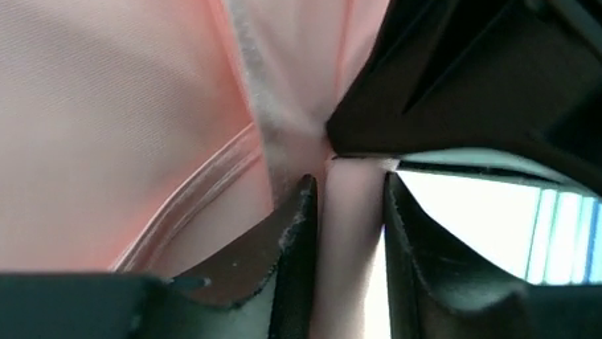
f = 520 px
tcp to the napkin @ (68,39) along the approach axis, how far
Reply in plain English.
About 0.6 cm, forward only.

